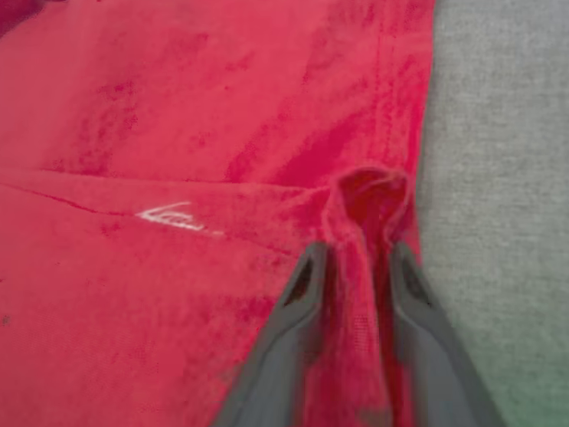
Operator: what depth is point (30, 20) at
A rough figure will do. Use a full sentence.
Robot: The depth of point (30, 20) is 222 millimeters.
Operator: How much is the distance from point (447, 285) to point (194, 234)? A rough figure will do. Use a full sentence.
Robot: As the crow flies, point (447, 285) to point (194, 234) is 71 millimeters.
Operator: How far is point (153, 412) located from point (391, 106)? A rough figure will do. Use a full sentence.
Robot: The real-world distance between point (153, 412) and point (391, 106) is approximately 103 millimeters.
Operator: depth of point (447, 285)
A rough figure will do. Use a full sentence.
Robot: From the look of it, point (447, 285) is 88 millimeters from the camera.
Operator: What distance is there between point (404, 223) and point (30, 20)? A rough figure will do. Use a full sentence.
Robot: The straight-line distance between point (404, 223) and point (30, 20) is 233 millimeters.
